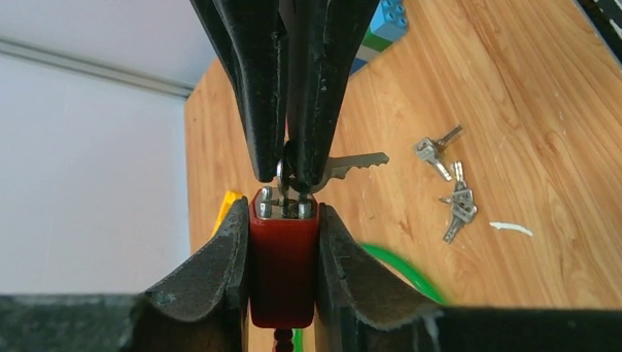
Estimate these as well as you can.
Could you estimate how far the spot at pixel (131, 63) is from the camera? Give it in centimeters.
91.7 centimeters
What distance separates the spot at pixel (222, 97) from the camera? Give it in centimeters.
80.5 centimeters
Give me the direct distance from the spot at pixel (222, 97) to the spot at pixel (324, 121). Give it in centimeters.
72.9 centimeters
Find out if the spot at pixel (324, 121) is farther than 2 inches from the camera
yes
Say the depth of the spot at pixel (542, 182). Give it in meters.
0.318 meters
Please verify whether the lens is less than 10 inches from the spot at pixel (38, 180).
no
